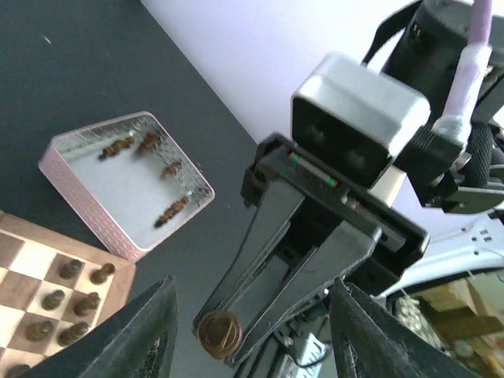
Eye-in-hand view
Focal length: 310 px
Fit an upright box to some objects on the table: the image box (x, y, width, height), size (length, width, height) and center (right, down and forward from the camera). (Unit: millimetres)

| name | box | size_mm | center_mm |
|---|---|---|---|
| pink storage box | [39, 112, 176, 150] | [180, 178, 50] | [-161, -12, 434] |

